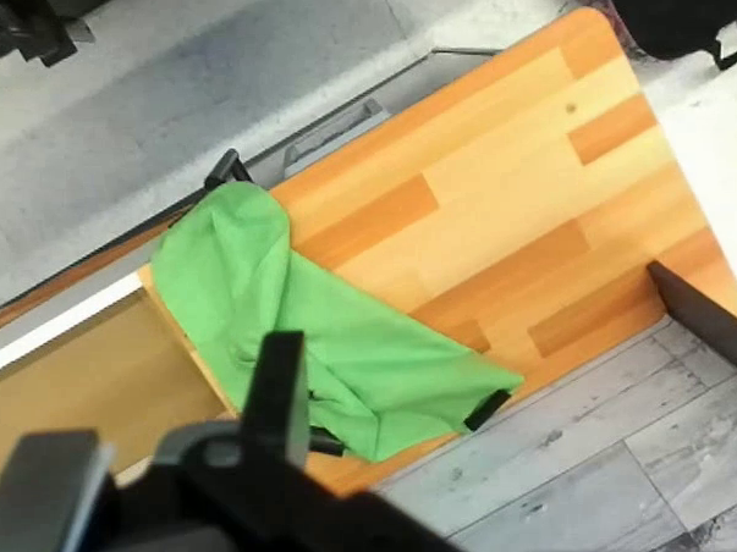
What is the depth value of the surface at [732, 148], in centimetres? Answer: 123.1 cm.
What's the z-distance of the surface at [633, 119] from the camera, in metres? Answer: 0.657 m.
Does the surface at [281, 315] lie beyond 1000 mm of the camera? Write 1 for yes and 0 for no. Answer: 0
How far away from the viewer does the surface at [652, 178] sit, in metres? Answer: 0.667 m.
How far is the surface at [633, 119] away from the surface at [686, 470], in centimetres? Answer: 26.9 cm.
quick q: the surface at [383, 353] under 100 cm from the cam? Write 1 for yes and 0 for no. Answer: 1
